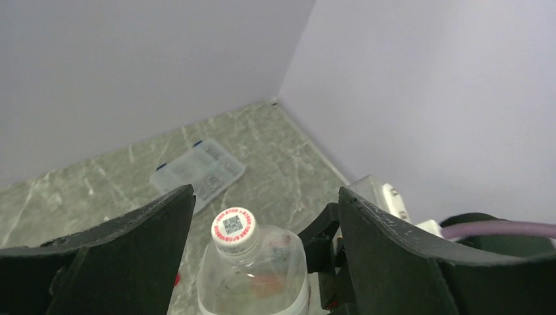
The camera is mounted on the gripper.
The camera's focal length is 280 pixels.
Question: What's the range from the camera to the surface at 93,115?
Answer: About 59.9 cm

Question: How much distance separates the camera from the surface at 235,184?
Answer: About 75.8 cm

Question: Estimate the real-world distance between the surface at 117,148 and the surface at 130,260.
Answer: About 72.5 cm

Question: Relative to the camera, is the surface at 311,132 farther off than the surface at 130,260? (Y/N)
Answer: Y

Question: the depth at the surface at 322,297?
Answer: About 28.3 cm

